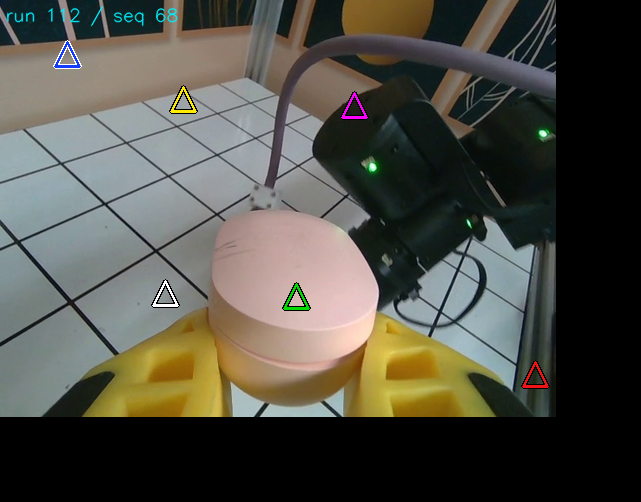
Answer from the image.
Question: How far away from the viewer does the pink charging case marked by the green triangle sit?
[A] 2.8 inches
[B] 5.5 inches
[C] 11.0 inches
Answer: A

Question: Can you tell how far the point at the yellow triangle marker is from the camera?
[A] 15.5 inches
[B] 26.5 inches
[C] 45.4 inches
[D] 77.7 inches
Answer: B

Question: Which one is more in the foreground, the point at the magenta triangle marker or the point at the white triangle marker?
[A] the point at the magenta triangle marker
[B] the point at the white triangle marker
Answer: A

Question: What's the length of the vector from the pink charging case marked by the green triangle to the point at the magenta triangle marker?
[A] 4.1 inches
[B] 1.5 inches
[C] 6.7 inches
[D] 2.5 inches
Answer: C

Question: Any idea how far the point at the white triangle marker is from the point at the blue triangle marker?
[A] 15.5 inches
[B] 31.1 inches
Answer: A

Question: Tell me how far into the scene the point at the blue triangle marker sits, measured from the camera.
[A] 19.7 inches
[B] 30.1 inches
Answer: A

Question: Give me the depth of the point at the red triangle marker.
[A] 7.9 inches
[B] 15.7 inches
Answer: B

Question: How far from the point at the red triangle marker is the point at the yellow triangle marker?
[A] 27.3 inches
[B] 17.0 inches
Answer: A

